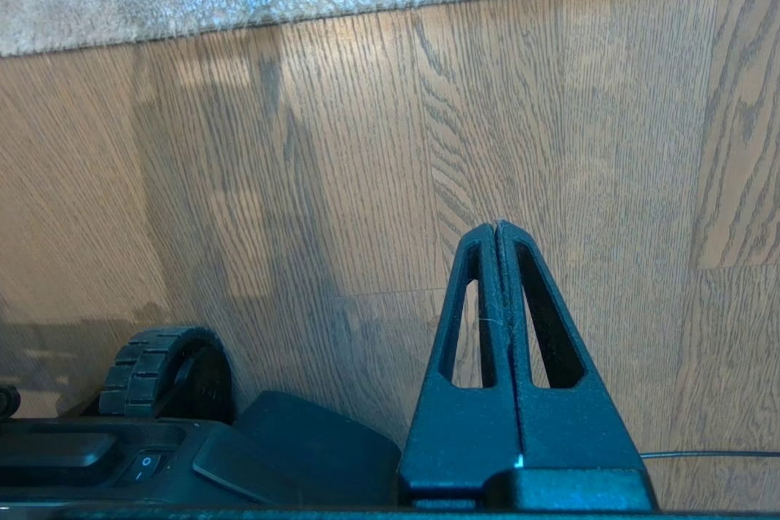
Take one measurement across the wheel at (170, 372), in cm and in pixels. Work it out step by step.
Real size ~ 12.8 cm
Endpoints: (110, 369), (230, 375)
Size in pixels = sqrt((230 - 110)**2 + (375 - 369)**2) = 120 px
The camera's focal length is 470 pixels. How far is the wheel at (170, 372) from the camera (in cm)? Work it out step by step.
Depth = focal length * real size / size in pixels = 470 * 12.8 / 120 = 50.1 cm
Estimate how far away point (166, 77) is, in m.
0.431
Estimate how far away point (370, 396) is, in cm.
57.5
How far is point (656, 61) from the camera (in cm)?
40.4
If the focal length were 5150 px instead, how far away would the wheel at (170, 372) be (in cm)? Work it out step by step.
Depth = focal length * real size / size in pixels = 5150 * 12.8 / 120 = 549.3 cm
